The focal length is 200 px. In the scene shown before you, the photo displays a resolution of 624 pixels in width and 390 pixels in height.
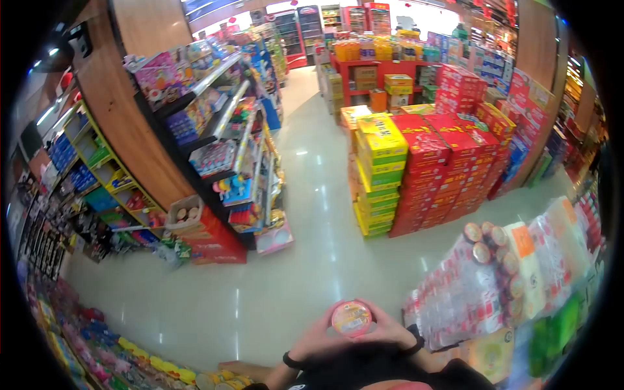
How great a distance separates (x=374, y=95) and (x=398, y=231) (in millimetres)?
1848

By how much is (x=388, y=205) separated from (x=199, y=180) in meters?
1.315

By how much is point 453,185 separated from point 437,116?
0.596 metres

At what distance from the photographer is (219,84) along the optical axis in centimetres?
122.6

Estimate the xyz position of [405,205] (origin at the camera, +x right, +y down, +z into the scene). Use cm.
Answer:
(66.0, 10.2, 126.6)

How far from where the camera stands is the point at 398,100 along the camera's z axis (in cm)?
237.5

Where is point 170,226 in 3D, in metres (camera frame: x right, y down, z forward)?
(-0.901, 0.227, 1.039)

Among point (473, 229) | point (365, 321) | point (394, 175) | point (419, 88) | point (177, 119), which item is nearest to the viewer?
point (365, 321)

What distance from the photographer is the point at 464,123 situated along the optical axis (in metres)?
1.056

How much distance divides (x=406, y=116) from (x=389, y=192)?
1.867 feet

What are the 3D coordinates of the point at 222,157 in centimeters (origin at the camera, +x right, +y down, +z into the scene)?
(-50.0, -19.3, 105.5)

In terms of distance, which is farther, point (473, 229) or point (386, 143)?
point (386, 143)

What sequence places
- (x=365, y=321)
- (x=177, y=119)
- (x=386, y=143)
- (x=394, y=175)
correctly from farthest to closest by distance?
(x=394, y=175), (x=386, y=143), (x=177, y=119), (x=365, y=321)

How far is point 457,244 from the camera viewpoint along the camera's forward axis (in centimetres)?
64.6

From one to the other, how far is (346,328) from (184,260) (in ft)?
6.266

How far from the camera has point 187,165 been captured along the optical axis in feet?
3.437

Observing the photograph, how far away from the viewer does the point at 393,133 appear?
40.31 inches

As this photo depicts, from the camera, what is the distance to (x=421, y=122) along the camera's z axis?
112.9 cm

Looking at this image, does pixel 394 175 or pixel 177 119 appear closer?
pixel 177 119

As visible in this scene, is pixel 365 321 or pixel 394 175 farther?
pixel 394 175

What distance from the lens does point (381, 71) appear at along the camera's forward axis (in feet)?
7.654

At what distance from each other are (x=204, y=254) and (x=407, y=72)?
3.276m

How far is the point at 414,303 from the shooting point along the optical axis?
0.963 metres
